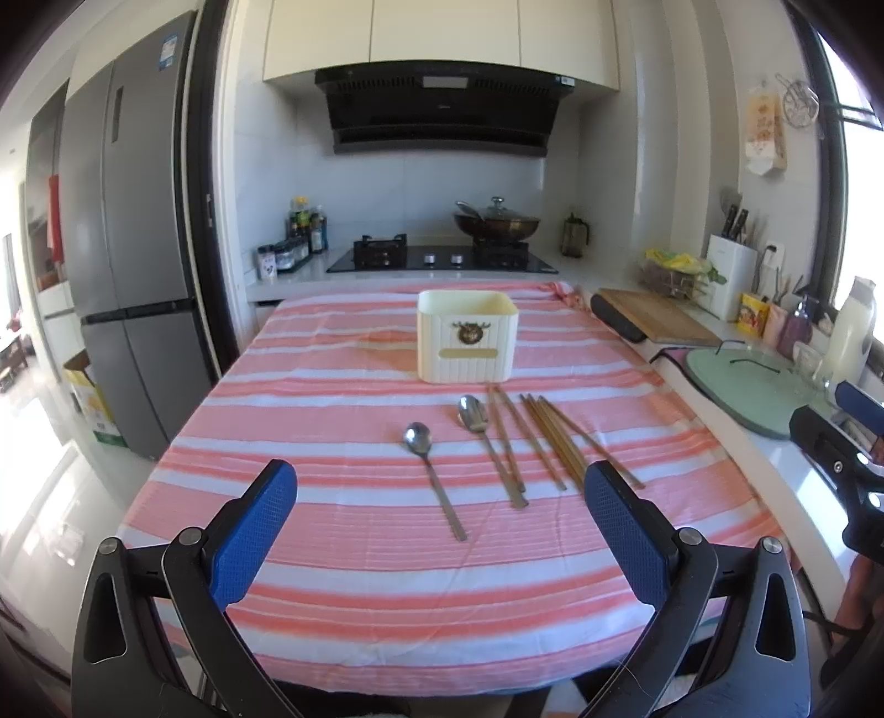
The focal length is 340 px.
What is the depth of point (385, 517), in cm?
33.4
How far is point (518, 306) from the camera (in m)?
0.89
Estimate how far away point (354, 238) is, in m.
1.40
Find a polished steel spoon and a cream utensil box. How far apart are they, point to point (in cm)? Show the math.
Polished steel spoon: at (471, 410), depth ≈ 47.5 cm
Cream utensil box: at (464, 327), depth ≈ 51.6 cm
Gap in the image plane ≈ 12.0 cm
Depth gap = 51.6 − 47.5 = 4.1 cm
Total distance = √(gap in the image plane² + depth gap²) = √(12.0² + 4.1²) = 12.7 cm
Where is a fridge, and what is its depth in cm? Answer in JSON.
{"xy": [148, 357], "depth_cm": 94.0}
